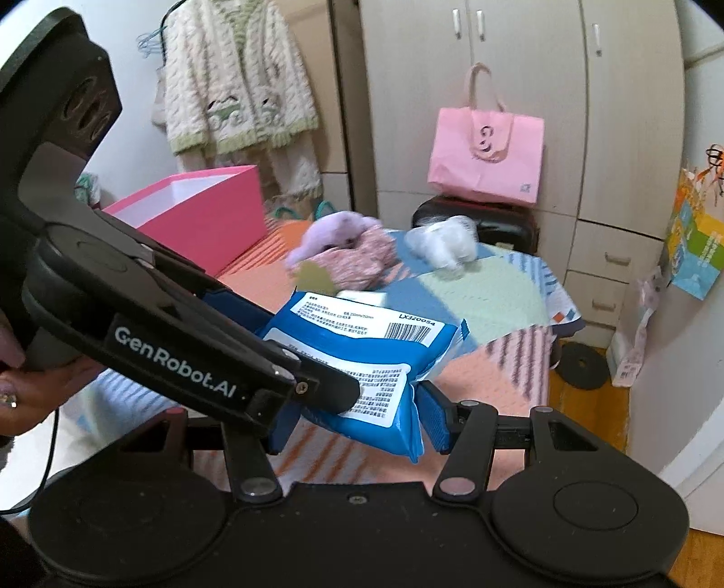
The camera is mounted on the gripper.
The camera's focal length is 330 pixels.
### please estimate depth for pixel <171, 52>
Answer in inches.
About 27.0 inches.

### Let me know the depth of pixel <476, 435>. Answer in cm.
About 7.8 centimetres.

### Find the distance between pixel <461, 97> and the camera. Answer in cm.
About 81.7 centimetres.

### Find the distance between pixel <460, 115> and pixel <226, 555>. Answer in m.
About 1.024 metres.

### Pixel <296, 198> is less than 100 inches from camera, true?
Yes.

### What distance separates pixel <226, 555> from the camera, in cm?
About 3.8 centimetres.

